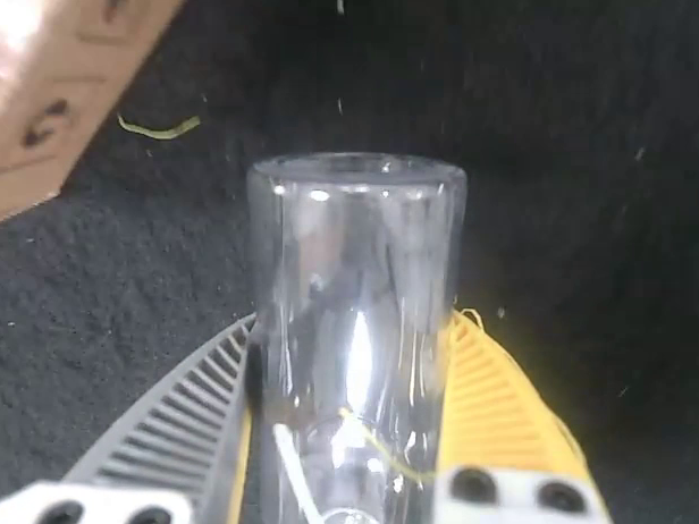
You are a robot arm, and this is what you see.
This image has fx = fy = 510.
If you measured from the camera, how much farther would the surface at 67,353 be than the surface at 407,60?
The surface at 67,353 is 29 mm farther back.
How far back from the lens is the surface at 496,123?
I'd say 144 mm.
What's the straight distance from the surface at 302,256 over to the surface at 377,212?
My estimate is 17 mm.
What distance separates the surface at 302,256 from the camera?
Estimated at 98 mm.
the depth at the surface at 609,341?
It's about 162 mm away.
How far away does the surface at 200,183 sit from the point where this was shot?
It's 153 mm away.
